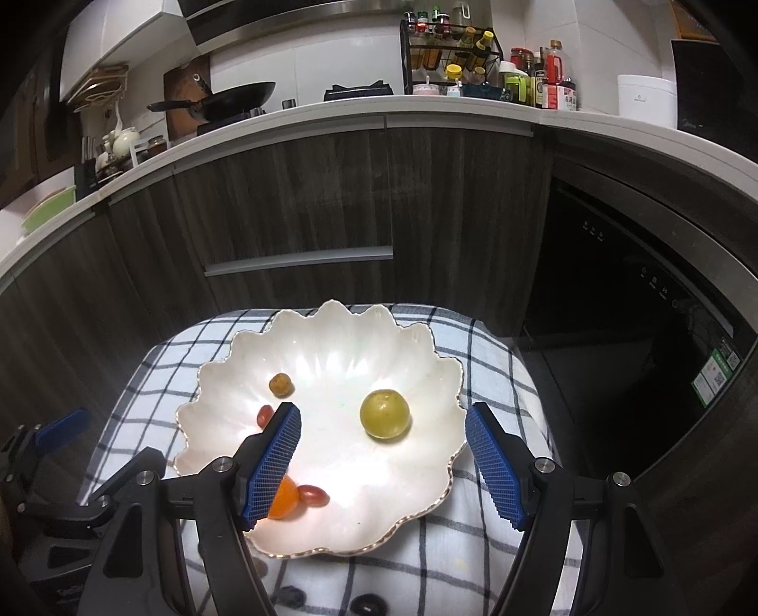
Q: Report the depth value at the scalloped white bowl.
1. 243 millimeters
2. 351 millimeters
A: 2.
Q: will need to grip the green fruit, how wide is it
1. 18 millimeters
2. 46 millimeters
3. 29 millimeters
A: 2.
